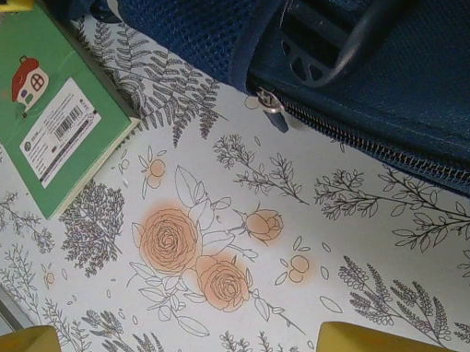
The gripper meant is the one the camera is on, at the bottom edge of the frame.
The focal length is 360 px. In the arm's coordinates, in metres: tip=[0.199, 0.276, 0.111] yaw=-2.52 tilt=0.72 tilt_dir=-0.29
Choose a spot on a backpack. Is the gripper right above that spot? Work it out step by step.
Backpack: at (366, 65)
Going straight down, the gripper lands at: (280, 291)
Gap right in the picture: about 0.046 m
Gap up in the picture: about 0.076 m
Picture right, in the arm's axes = (cos(yaw), sin(yaw)) = (cos(-2.52), sin(-2.52)) = (-0.813, -0.582)
Picture up, in the arm's axes = (-sin(yaw), cos(yaw)) = (0.582, -0.813)
Move = gap right * picture right + gap up * picture up = 0.046 * (-0.813, -0.582) + 0.076 * (0.582, -0.813) = (0.007, -0.089) m
Target = tip + move = (0.199, 0.276) + (0.007, -0.089) = (0.206, 0.187) m
Distance to move = sqrt(0.007^2 + (-0.089)^2) = 0.089 m
Lined up (within 0.02 m)? 0.089 >= 0.02, so no
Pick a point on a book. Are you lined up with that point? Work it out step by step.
Book: at (48, 111)
Going straight down, the gripper lands at: (280, 291)
Gap right in the picture: about -0.145 m
Gap up in the picture: about 0.115 m
Picture right, in the arm's axes = (cos(yaw), sin(yaw)) = (cos(-2.52), sin(-2.52)) = (-0.813, -0.582)
Picture up, in the arm's axes = (-sin(yaw), cos(yaw)) = (0.582, -0.813)
Move = gap right * picture right + gap up * picture up = -0.145 * (-0.813, -0.582) + 0.115 * (0.582, -0.813) = (0.185, -0.009) m
Target = tip + move = (0.199, 0.276) + (0.185, -0.009) = (0.384, 0.267) m
Distance to move = sqrt(0.185^2 + (-0.009)^2) = 0.185 m
Lined up (within 0.02 m)? 0.185 >= 0.02, so no
